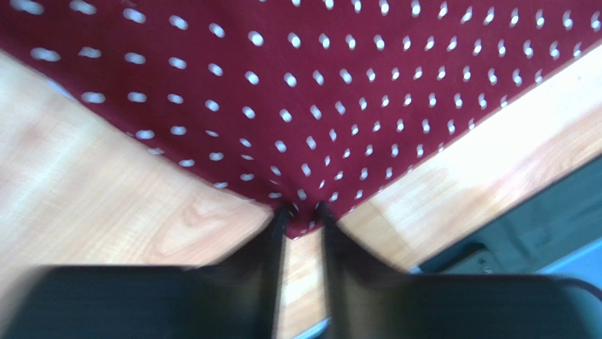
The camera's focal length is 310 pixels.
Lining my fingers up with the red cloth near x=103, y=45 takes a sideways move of 7.4 centimetres left.
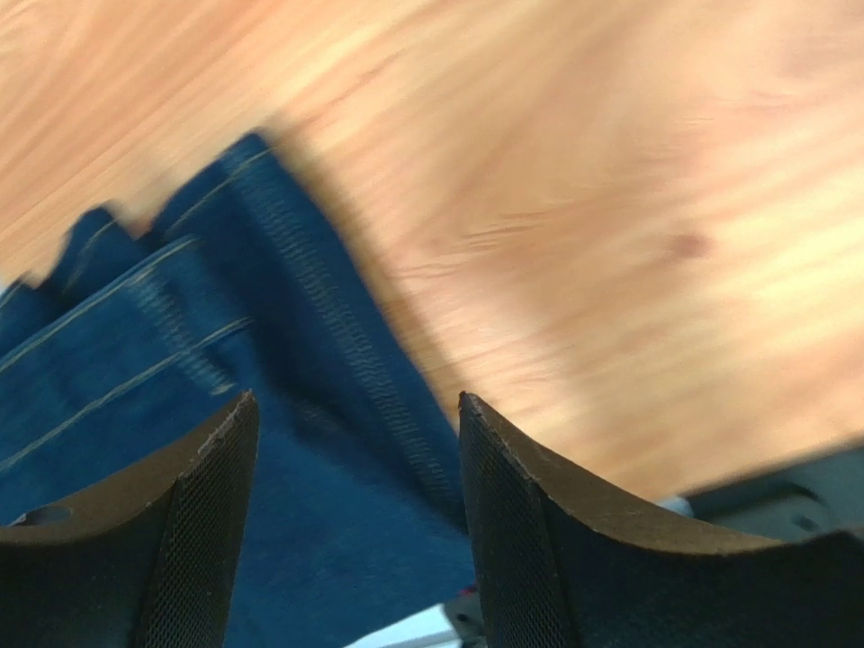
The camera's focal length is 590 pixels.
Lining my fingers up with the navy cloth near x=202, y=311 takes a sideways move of 6.1 centimetres left.
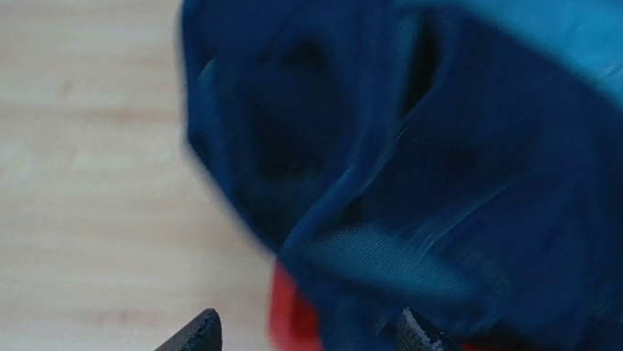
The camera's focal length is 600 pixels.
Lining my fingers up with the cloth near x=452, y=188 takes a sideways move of 6.7 centimetres right.
